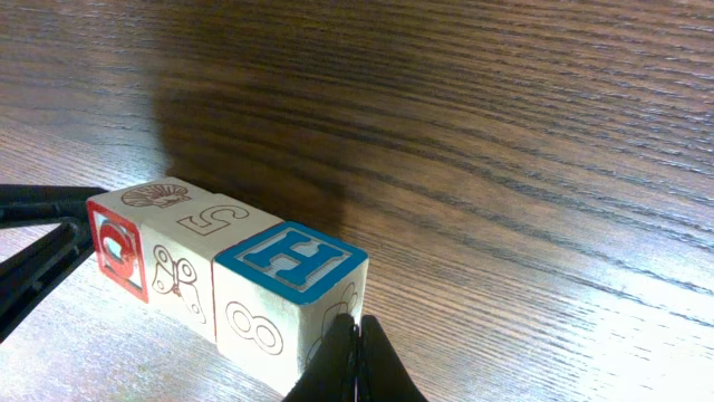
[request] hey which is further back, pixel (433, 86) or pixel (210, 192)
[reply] Pixel (210, 192).
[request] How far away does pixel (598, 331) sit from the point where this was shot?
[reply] 106 mm.
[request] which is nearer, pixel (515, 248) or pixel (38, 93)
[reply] Pixel (515, 248).
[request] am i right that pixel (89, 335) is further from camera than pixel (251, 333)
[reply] Yep.
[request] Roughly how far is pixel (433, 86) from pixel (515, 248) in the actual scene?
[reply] 52 mm.
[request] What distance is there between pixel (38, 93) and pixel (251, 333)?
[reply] 145 mm.
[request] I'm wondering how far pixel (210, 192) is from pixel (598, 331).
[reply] 137 mm.
